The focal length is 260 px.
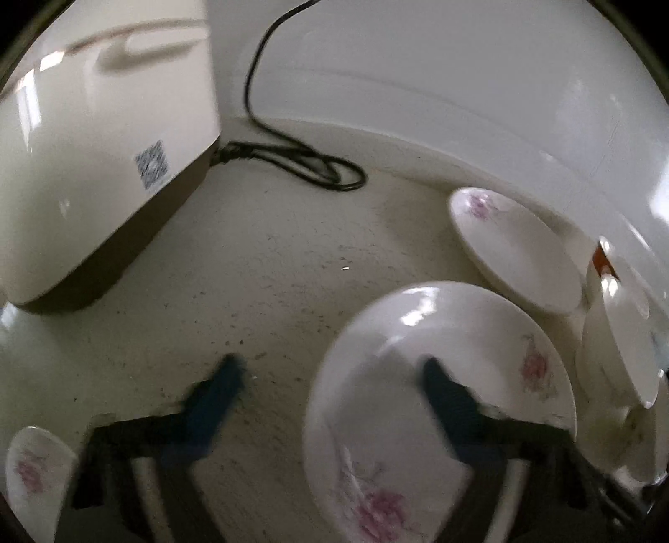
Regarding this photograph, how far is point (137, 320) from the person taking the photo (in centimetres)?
12.3

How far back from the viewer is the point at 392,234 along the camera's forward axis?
0.620 ft

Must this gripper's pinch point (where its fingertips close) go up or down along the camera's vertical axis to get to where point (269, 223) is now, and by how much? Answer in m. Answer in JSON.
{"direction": "up", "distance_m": 0.081}

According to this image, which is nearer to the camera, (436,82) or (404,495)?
(404,495)

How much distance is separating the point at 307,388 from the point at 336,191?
0.546ft

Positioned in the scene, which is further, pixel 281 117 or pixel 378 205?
pixel 281 117

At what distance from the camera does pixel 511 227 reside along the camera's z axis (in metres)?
0.22

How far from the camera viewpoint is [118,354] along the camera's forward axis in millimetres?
108

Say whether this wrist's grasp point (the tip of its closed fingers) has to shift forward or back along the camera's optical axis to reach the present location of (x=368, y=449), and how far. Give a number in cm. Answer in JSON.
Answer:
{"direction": "back", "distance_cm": 3.2}

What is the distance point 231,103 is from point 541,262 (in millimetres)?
385

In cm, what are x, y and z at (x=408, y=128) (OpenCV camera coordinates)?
(7.8, -15.9, 21.8)

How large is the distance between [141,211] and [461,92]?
28.2 centimetres

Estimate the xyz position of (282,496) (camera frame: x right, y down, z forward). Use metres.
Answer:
(-0.021, 0.091, 0.082)

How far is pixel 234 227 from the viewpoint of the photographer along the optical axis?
177 mm

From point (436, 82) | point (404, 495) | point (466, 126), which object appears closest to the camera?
point (404, 495)

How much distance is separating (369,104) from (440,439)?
27.9 cm

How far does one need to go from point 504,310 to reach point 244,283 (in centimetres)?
15.6

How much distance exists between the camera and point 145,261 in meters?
0.15

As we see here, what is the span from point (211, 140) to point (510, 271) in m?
0.27

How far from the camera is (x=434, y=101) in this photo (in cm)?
18.8

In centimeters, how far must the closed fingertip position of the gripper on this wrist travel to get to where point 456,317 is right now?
7.4

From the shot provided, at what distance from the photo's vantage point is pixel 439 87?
6.89 inches

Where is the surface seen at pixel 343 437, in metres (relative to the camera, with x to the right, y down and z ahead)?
(0.005, 0.068, 0.102)

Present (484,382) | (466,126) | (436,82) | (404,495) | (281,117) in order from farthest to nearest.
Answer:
(281,117) → (466,126) → (436,82) → (484,382) → (404,495)

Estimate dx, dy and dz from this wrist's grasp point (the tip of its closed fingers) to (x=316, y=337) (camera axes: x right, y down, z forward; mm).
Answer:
(-7, -8, 2)

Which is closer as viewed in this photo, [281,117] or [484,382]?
[484,382]

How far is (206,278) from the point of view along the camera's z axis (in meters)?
0.15
